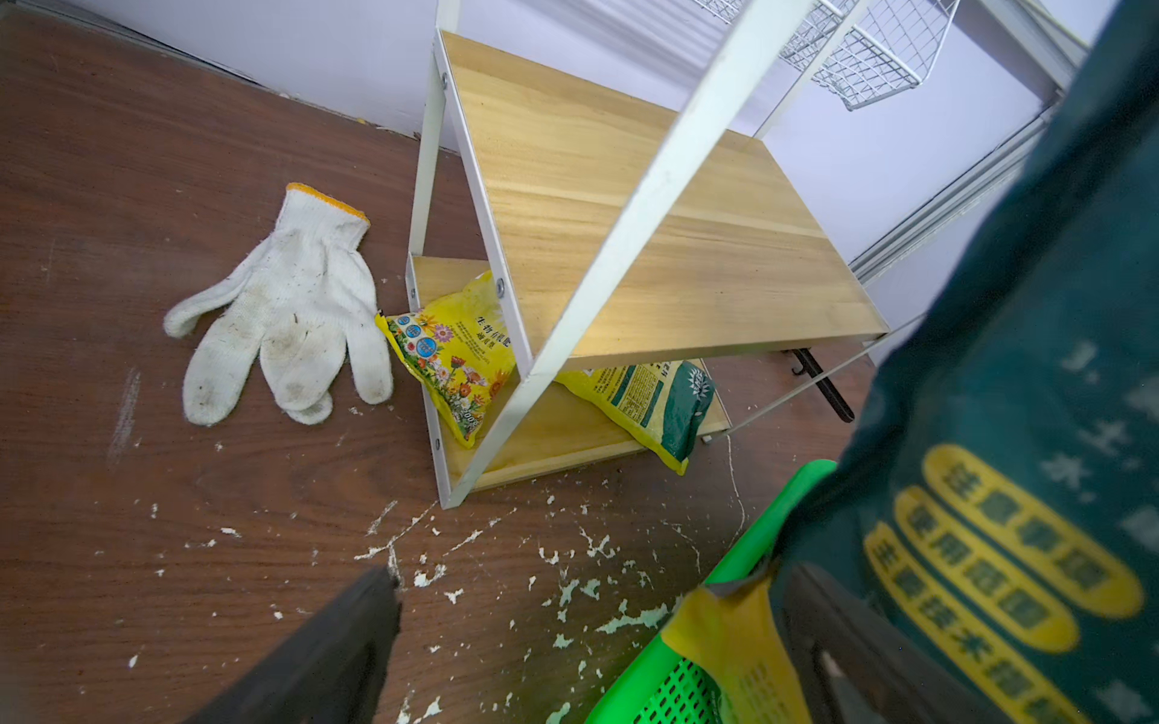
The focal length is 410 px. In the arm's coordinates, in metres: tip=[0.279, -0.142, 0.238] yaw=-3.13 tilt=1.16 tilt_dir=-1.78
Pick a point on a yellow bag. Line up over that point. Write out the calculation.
Yellow bag: pixel (453, 342)
Going straight down, the gripper lands at: (424, 645)
Gap right in the picture ≈ -0.029 m (as if seen from straight overhead; perspective puts the point's pixel right of the landing spot)
Gap up in the picture ≈ 0.170 m
Picture right, in the arm's axes = (cos(yaw), sin(yaw)) = (cos(-3.13), sin(-3.13)) = (-1.000, -0.012)
Picture up, in the arm's axes = (-sin(yaw), cos(yaw)) = (0.012, -1.000)
Move = gap right × picture right + gap up × picture up = -0.029 × (-1.000, -0.012) + 0.170 × (0.012, -1.000) = (0.031, -0.170) m
New position = tip + move = (0.279, -0.142) + (0.031, -0.170) = (0.310, -0.312) m
Length of the move = √(0.031² + (-0.170)²) = 0.173 m
Lined up to begin with (within 0.02 m)? 0.173 ≥ 0.02, so no
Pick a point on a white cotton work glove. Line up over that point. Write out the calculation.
White cotton work glove: pixel (299, 290)
Going straight down, the gripper lands at: (424, 645)
Gap right in the picture ≈ -0.144 m
Gap up in the picture ≈ 0.211 m
Picture right, in the arm's axes = (cos(yaw), sin(yaw)) = (cos(-3.13), sin(-3.13)) = (-1.000, -0.012)
Picture up, in the arm's axes = (-sin(yaw), cos(yaw)) = (0.012, -1.000)
Move = gap right × picture right + gap up × picture up = -0.144 × (-1.000, -0.012) + 0.211 × (0.012, -1.000) = (0.147, -0.209) m
New position = tip + move = (0.279, -0.142) + (0.147, -0.209) = (0.426, -0.351) m
Length of the move = √(0.147² + (-0.209)²) = 0.256 m
Lined up to begin with (within 0.02 m)? 0.256 ≥ 0.02, so no
